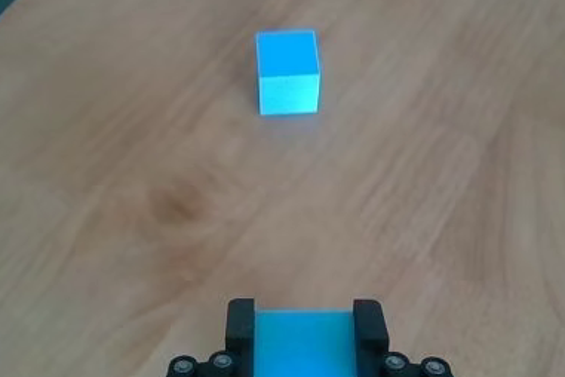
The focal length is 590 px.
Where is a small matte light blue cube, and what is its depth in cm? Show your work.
Pixel: (286, 54)
Endpoints: (287, 32), (290, 113)
Size in pixels = √((290 - 287)² + (113 - 32)²) = 81 px
Real size ≈ 4.1 cm
Distance = focal length × real size / size in pixels = 590 × 4.1 / 81 = 29.9 cm
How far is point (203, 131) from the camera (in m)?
0.30
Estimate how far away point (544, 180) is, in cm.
28.4
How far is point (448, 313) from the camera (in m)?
0.25
